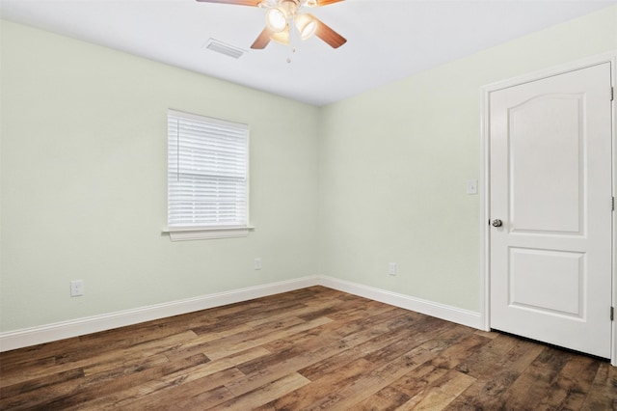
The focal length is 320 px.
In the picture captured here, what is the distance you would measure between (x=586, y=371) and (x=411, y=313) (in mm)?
1456

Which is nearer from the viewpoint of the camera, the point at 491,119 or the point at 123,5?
the point at 123,5

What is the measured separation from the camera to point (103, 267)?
2.89 m

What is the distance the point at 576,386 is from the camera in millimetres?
1991

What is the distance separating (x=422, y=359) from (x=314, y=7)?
8.52ft

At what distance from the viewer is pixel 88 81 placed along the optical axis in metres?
2.82

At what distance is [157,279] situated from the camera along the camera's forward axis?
3.19m

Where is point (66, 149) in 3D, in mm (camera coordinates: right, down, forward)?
(-2042, -475, 2713)

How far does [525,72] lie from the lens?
269 centimetres

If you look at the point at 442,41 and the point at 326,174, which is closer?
the point at 442,41

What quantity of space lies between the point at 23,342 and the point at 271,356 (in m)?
1.96

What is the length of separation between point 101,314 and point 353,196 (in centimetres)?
295

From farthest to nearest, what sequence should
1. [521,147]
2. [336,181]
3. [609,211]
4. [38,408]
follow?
[336,181], [521,147], [609,211], [38,408]

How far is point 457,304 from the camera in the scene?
3111 mm

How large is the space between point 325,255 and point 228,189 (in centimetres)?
167

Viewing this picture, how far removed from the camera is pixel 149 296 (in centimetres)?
314

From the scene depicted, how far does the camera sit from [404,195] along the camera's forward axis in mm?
3574

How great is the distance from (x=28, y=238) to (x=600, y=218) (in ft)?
14.3

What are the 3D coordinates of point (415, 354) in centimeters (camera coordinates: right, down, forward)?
(81, 113, 244)

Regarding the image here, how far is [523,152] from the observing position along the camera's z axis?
2689mm

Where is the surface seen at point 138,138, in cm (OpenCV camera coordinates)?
(-163, -64, 308)

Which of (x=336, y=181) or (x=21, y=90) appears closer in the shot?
(x=21, y=90)

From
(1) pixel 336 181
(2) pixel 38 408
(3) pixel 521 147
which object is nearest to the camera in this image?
(2) pixel 38 408
